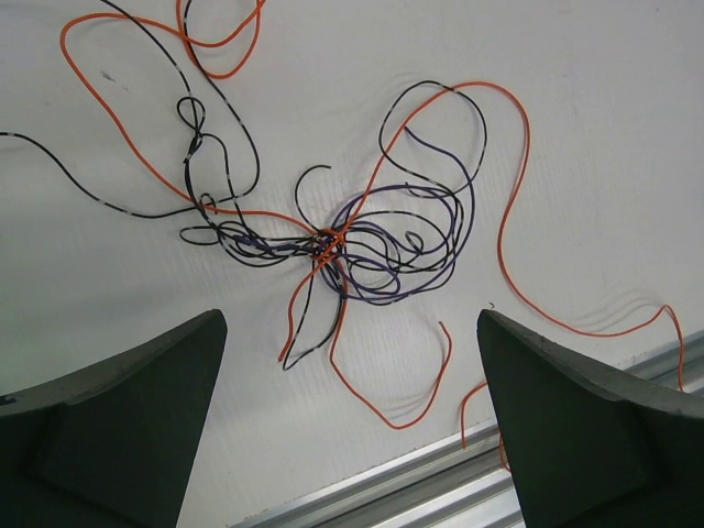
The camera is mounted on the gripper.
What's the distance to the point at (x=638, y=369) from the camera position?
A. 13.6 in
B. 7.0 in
A. 13.6 in
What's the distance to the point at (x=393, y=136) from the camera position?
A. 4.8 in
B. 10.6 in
B. 10.6 in
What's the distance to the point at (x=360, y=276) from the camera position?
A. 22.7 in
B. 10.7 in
B. 10.7 in
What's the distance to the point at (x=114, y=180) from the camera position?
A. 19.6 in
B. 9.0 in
B. 9.0 in
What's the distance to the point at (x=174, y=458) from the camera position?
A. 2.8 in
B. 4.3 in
B. 4.3 in
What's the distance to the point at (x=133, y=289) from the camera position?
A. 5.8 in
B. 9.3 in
B. 9.3 in
